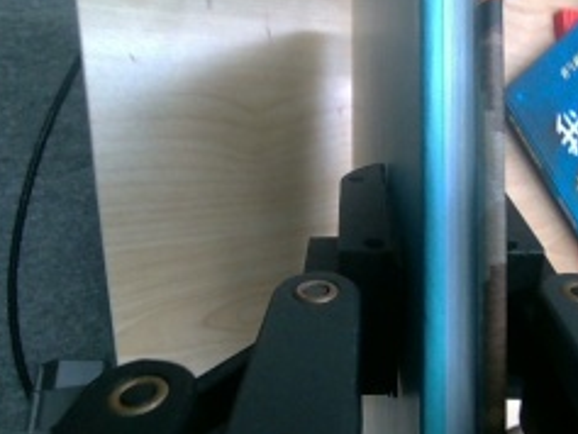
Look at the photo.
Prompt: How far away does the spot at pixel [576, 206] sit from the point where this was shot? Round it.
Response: Roughly 39 cm

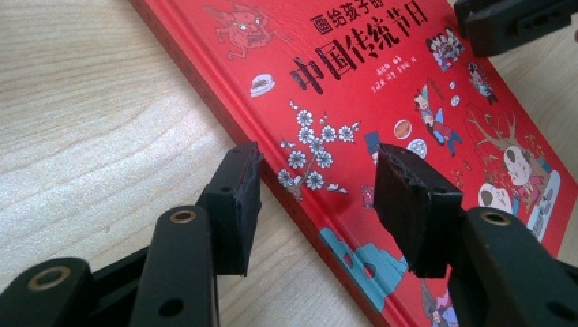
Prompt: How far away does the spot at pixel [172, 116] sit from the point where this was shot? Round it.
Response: Roughly 11 cm

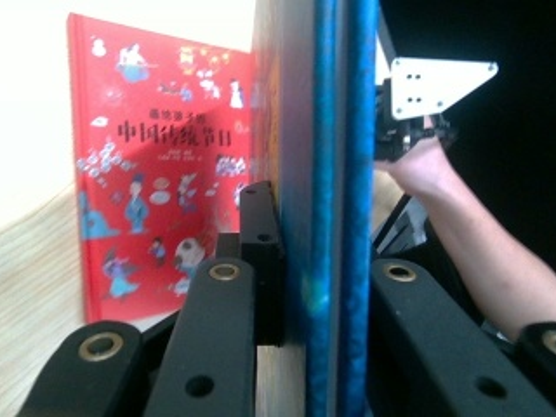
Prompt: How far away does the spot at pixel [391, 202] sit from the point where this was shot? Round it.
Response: Roughly 56 cm

